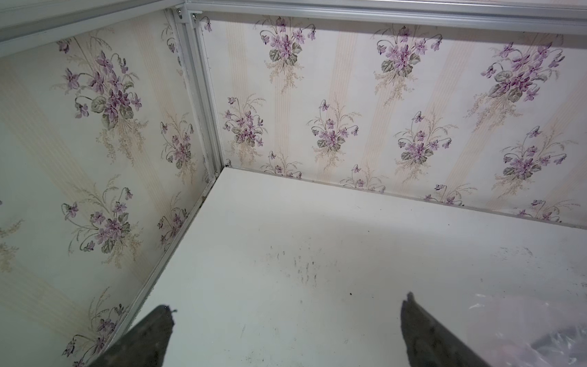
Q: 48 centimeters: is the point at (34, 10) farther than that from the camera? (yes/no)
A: no
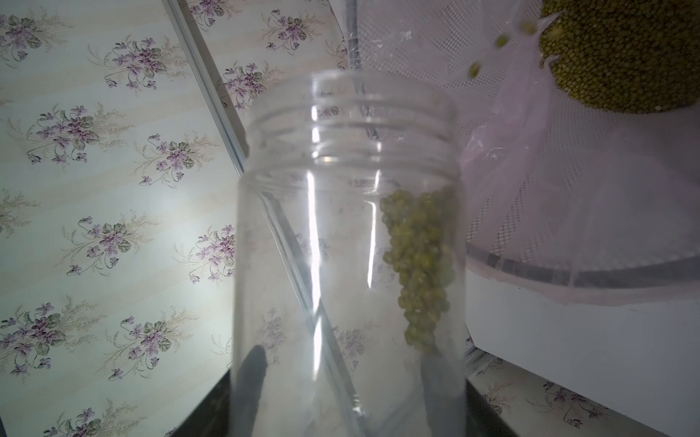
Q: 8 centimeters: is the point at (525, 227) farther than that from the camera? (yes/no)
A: yes
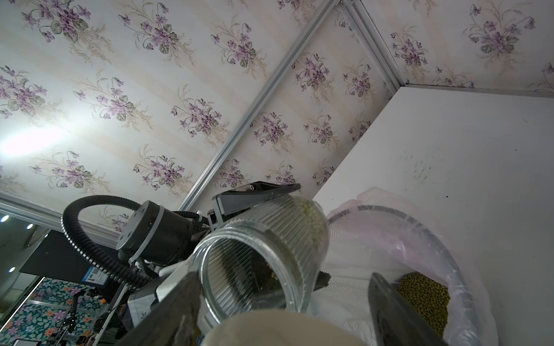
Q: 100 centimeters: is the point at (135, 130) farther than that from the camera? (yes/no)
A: no
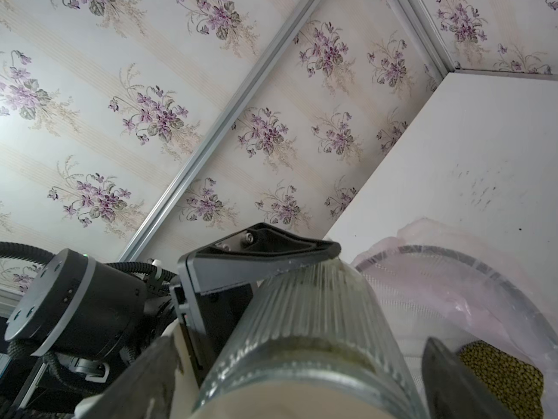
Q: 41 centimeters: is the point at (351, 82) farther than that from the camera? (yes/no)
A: yes
